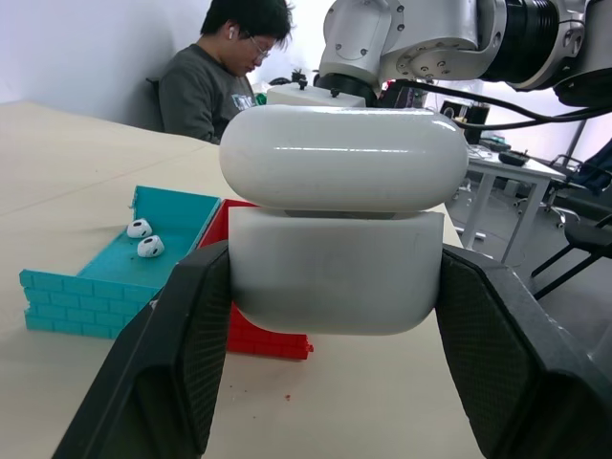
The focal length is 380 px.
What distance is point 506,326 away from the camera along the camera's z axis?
0.203 ft

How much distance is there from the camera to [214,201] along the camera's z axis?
34.4cm

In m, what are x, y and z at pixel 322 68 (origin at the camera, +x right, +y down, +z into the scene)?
(0.015, -0.123, 0.280)

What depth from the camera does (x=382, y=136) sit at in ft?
0.26

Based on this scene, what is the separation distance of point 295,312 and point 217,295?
18 millimetres

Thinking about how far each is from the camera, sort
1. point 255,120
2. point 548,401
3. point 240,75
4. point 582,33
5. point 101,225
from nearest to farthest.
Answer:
point 548,401
point 255,120
point 582,33
point 101,225
point 240,75

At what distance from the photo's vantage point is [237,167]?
0.08 m

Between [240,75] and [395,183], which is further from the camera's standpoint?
[240,75]

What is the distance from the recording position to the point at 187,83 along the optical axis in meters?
0.90

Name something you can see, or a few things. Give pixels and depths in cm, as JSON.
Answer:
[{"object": "white case", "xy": [337, 219], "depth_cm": 8.2}]

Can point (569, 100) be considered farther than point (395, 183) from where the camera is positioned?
Yes

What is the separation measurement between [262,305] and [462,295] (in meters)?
0.04

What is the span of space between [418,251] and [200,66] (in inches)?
38.26

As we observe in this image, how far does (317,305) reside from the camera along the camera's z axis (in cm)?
8.5

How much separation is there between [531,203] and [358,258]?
56.87 inches

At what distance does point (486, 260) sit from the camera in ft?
0.27

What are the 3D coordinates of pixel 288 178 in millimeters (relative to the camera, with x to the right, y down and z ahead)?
(-3, -11, 77)

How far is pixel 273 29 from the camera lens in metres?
0.95
